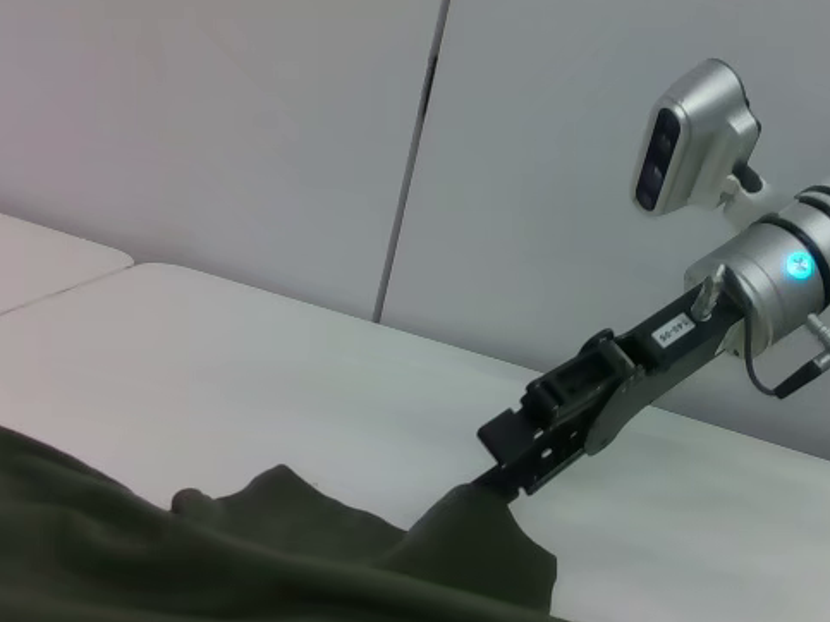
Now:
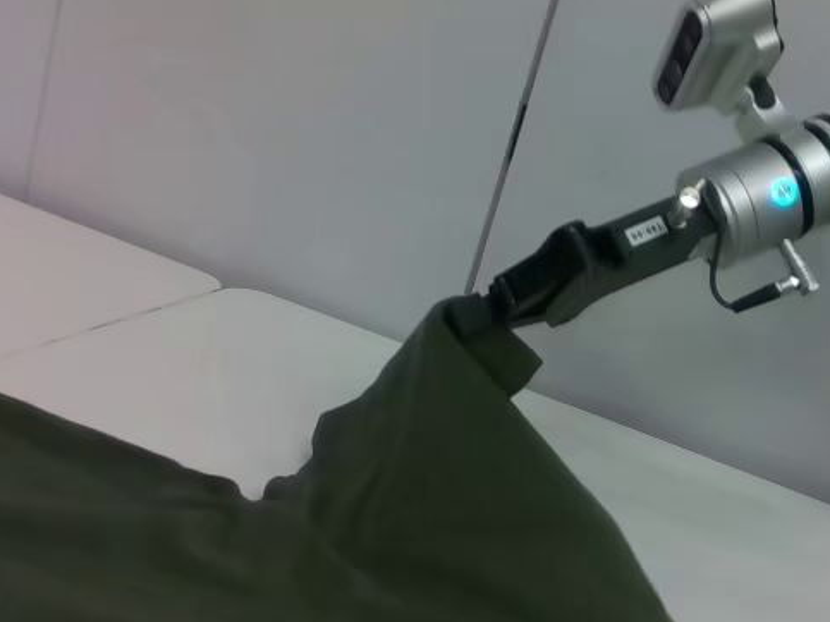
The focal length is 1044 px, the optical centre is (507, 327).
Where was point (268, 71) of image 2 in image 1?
[166, 35]
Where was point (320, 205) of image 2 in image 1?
[231, 172]
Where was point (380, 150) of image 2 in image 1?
[289, 111]
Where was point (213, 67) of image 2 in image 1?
[107, 34]
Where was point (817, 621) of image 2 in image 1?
[752, 556]
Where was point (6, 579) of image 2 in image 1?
out of view
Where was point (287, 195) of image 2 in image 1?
[196, 163]
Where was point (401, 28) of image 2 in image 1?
out of view
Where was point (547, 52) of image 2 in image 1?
[453, 1]
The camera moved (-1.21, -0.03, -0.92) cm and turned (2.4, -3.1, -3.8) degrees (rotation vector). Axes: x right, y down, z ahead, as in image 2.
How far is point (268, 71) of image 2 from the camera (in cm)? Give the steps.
Same point in image 1: (166, 35)
Lens distortion: small
Without the rotation = (166, 35) rotated by (-2.4, 3.1, 3.8) degrees = (249, 66)
Shift in x = 249 − 268 = -19 px
Pixels from centre = 249 − 507 = -258 px
Depth = (focal length × move right − pixels from centre × move ahead) / shift = (1044 × (-1.21) − (-258) × (-0.92)) / (-19) = (-1263.24 − 237.36) / (-19) = -1500.6 / (-19) = 79.0 cm
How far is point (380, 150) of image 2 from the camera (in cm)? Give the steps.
Same point in image 1: (289, 111)
Lens distortion: small
Without the rotation = (289, 111) rotated by (-2.4, 3.1, 3.8) degrees = (362, 146)
Shift in x = 362 − 380 = -18 px
Pixels from centre = 362 − 507 = -145 px
Depth = (focal length × move right − pixels from centre × move ahead) / shift = (1044 × (-1.21) − (-145) × (-0.92)) / (-18) = (-1263.24 − 133.4) / (-18) = -1396.64 / (-18) = 77.6 cm
